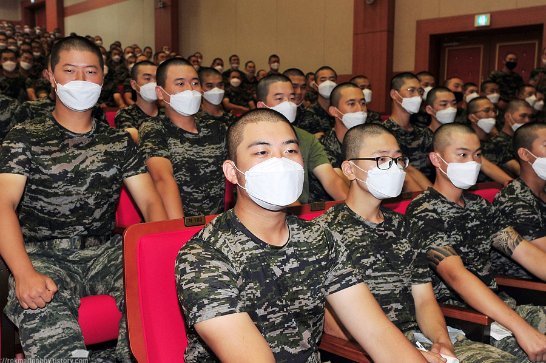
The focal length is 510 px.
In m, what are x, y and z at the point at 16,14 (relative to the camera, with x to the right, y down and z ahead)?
(-9.12, -5.94, 18.10)

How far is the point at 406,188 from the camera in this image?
314cm

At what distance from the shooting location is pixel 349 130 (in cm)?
209

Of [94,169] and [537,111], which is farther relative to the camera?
[537,111]

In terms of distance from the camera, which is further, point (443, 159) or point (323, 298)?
point (443, 159)

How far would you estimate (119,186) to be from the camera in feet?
6.92

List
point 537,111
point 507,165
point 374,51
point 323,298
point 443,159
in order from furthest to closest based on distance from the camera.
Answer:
point 374,51, point 537,111, point 507,165, point 443,159, point 323,298

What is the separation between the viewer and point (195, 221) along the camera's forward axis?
5.29 feet

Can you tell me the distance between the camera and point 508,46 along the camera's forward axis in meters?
7.59

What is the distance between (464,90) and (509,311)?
4.92 metres

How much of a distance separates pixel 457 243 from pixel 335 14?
7.32 m

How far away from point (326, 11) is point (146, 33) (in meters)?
5.41

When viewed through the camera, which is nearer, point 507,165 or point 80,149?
point 80,149

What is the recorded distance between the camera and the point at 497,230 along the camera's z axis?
2357 mm

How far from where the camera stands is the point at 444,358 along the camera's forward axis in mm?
1519

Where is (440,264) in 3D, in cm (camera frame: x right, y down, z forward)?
(67, 33, 204)

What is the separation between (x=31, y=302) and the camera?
168 cm

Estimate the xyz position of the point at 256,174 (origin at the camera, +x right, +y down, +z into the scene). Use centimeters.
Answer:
(-4, -2, 132)

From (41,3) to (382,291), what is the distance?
18.2 metres

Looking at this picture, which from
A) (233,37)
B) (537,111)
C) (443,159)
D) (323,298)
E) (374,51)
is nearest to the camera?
(323,298)

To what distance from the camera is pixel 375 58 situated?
8.24m

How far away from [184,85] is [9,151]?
43.0 inches

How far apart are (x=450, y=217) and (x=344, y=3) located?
7.17 meters
